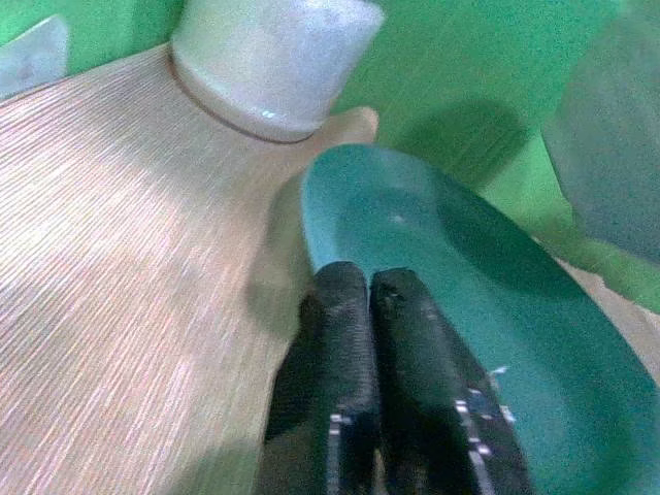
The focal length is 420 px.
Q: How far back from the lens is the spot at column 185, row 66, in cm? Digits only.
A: 22.8
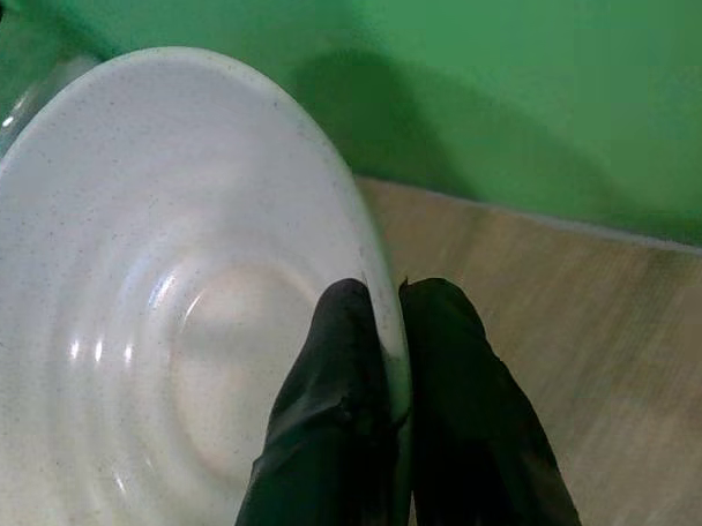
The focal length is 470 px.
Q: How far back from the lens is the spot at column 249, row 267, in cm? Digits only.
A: 14.3
